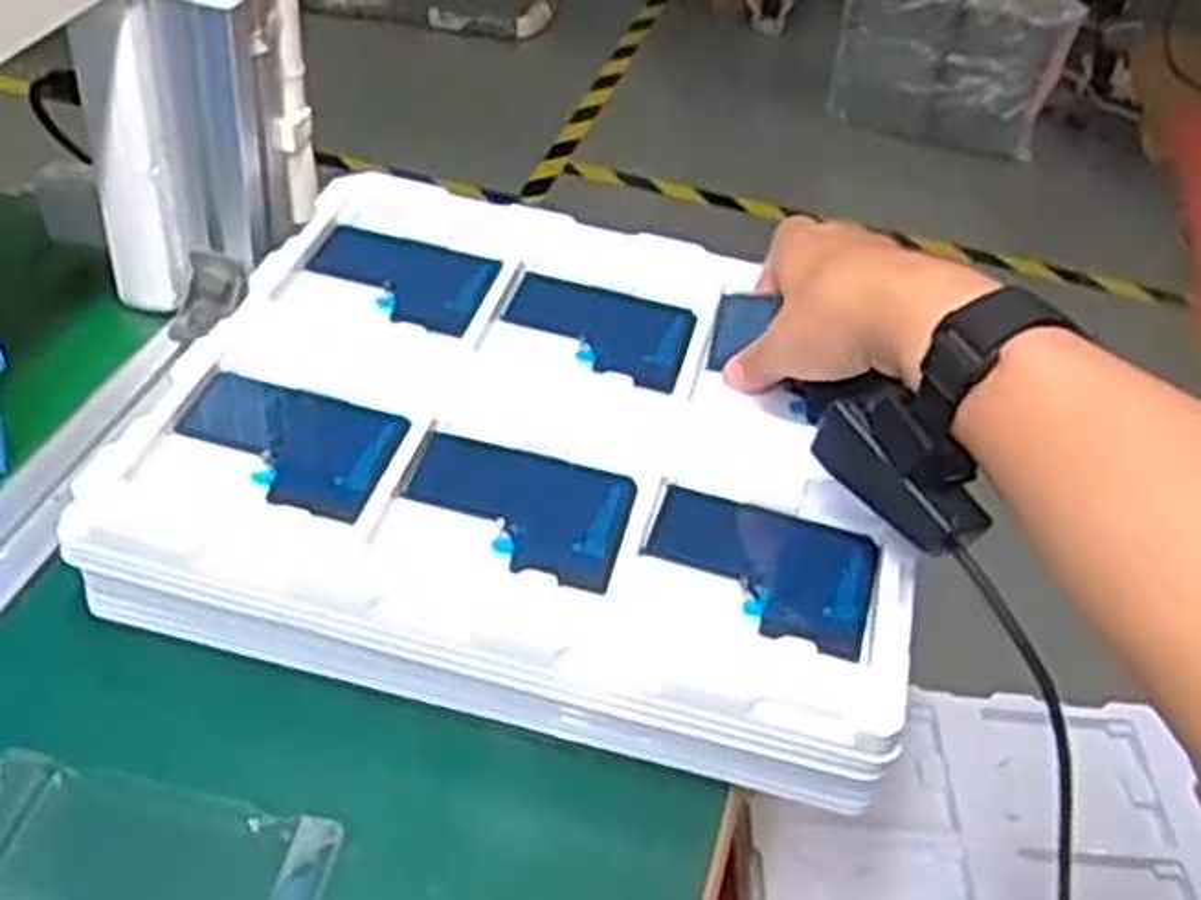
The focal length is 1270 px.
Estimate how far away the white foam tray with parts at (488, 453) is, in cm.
57.1
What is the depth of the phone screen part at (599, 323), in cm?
61.5
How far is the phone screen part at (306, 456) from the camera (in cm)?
52.6
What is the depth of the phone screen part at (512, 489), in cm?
51.7
